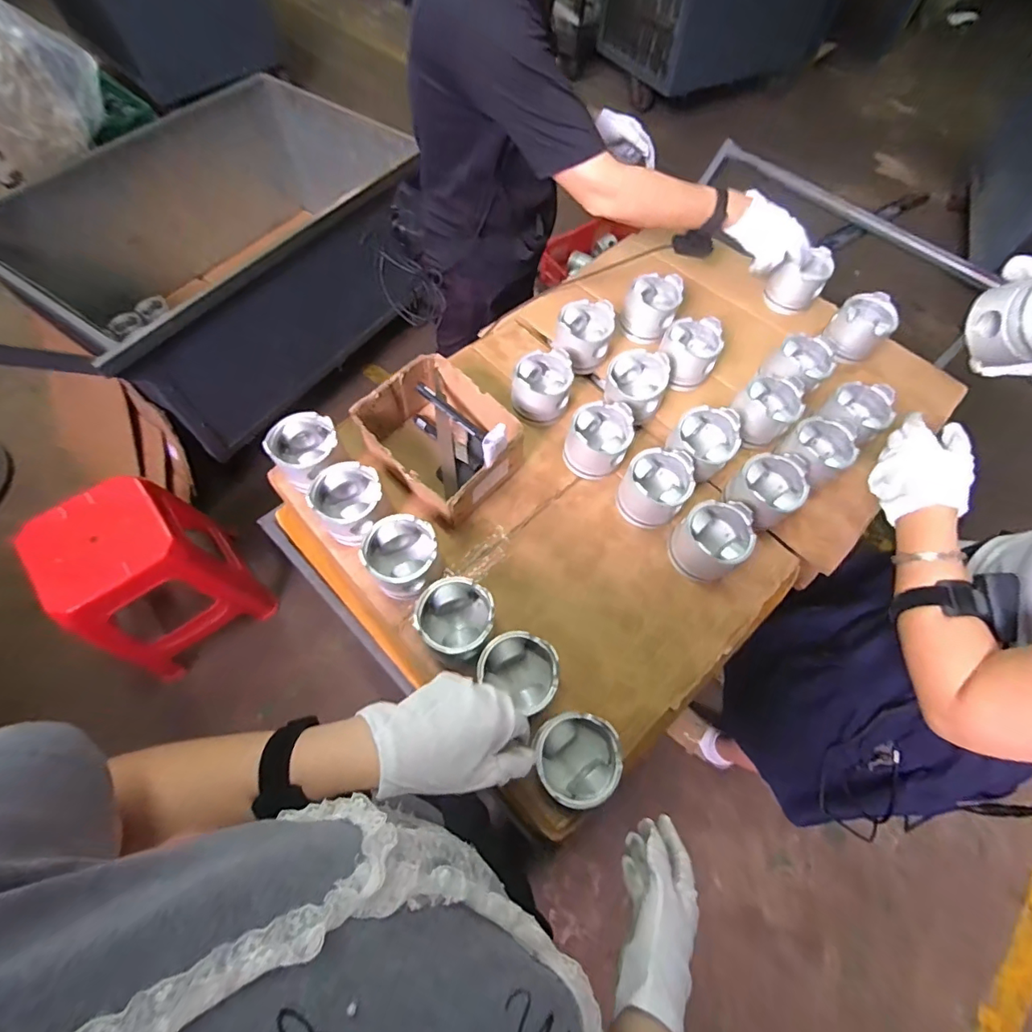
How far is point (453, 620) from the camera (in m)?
0.583
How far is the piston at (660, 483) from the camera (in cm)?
72.1
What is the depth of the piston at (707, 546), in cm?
69.7
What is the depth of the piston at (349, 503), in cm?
68.8
